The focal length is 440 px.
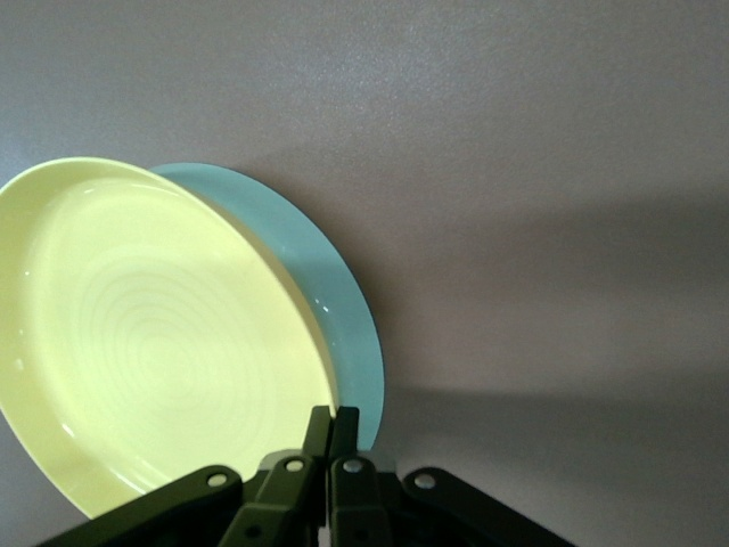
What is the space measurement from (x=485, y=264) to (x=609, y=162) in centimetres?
5.0

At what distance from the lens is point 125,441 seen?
22.0 centimetres

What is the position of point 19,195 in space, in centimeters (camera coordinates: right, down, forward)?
(-13.8, -3.2, 17.3)

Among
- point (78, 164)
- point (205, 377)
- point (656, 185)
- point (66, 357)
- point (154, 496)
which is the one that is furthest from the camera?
point (66, 357)

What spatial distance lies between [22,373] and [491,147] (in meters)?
0.239

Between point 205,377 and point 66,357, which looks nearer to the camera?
point 205,377

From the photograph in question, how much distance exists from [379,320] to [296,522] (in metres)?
0.094

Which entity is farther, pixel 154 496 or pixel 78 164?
pixel 78 164

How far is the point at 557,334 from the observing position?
0.154m

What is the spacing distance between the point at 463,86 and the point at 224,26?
9.6cm

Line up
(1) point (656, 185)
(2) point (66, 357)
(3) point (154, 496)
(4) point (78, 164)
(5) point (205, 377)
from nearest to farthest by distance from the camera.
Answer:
(3) point (154, 496) → (1) point (656, 185) → (4) point (78, 164) → (5) point (205, 377) → (2) point (66, 357)

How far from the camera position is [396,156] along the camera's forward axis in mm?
158

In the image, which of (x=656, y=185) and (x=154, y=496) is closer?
(x=154, y=496)

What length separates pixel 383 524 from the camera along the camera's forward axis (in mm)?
90

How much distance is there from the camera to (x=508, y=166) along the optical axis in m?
0.145

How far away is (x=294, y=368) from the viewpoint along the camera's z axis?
17.2 centimetres

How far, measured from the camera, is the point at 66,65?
0.202 metres

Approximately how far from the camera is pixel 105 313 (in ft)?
0.657

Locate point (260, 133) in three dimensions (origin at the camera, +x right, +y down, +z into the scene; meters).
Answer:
(-0.043, -0.056, 0.175)

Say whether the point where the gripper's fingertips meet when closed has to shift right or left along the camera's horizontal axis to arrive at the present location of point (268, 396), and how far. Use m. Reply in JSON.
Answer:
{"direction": "left", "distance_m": 0.030}

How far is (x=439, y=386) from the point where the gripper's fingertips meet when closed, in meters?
0.044

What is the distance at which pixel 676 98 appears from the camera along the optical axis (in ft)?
0.408

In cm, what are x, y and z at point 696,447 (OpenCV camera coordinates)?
(11.0, 5.8, 14.7)

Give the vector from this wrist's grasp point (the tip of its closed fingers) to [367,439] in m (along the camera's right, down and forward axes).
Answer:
(0.011, 0.010, 0.023)

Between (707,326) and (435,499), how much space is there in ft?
0.337

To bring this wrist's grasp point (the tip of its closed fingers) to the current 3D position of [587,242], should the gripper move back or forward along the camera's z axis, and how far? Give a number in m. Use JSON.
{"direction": "back", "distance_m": 0.021}

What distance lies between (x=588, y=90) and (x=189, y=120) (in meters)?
0.152
